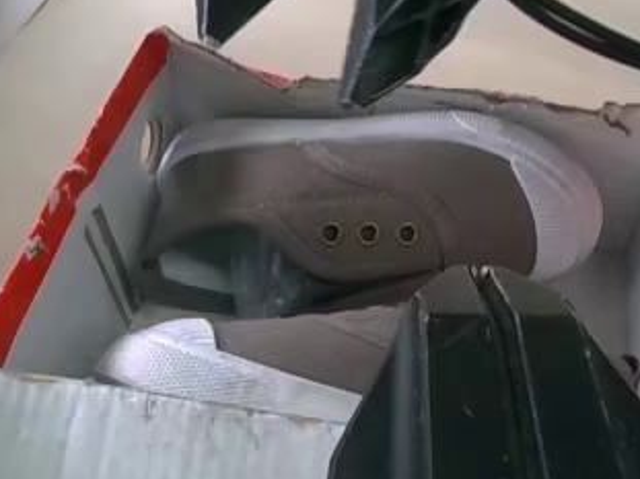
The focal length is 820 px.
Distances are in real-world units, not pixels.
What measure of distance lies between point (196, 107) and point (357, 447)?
23.2 centimetres

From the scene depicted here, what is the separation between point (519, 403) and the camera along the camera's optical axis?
0.065 meters

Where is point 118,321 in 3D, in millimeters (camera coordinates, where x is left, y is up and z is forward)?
(67, -28, 279)

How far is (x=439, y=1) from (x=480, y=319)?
11.4 centimetres

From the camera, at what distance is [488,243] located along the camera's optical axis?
10.21 inches

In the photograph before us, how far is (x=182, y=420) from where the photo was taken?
168 millimetres

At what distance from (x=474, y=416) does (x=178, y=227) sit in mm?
224

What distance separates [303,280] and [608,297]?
0.366ft

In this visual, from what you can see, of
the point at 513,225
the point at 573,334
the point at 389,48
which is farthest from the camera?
the point at 513,225

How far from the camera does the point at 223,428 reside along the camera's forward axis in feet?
0.542

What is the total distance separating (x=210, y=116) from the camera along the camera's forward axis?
11.31 inches

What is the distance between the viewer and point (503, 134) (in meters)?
0.261

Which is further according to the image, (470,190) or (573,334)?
(470,190)

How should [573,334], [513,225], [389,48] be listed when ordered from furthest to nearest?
[513,225] > [389,48] > [573,334]

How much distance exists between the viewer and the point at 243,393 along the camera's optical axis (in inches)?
8.02

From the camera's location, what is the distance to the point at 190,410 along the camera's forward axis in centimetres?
16.8

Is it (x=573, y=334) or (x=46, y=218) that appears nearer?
(x=573, y=334)

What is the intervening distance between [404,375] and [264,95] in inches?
8.57

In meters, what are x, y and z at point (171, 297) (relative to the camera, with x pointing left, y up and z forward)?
(0.051, -0.020, 0.290)

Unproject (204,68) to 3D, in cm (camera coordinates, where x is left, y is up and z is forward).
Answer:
(3.8, 5.7, 27.6)

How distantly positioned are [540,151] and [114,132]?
0.133 m

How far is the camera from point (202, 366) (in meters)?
0.210
